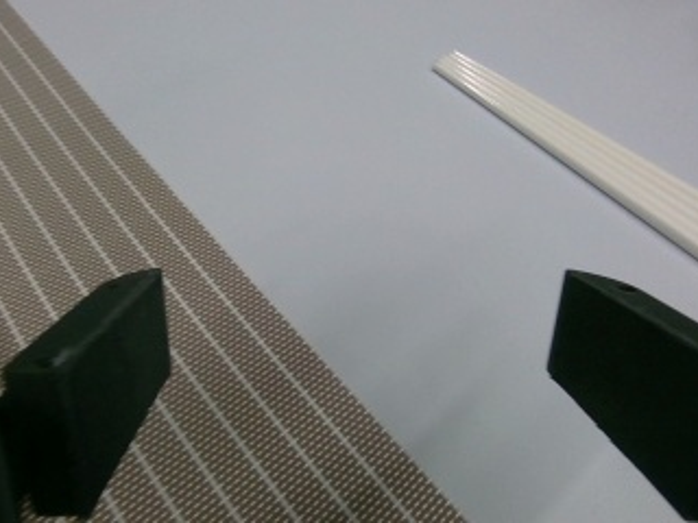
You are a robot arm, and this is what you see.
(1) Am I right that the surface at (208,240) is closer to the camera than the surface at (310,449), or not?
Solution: no
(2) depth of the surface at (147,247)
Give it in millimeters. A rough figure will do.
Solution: About 182 mm from the camera.
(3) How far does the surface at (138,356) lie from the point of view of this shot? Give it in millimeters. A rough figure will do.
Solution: 80 mm or so.
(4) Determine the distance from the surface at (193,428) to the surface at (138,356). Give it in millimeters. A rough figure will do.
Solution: Roughly 77 mm in a straight line.
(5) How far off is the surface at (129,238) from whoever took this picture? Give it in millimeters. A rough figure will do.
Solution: It's roughly 183 mm from the lens.
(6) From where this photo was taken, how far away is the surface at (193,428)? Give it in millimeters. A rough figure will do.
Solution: I'd estimate 147 mm.
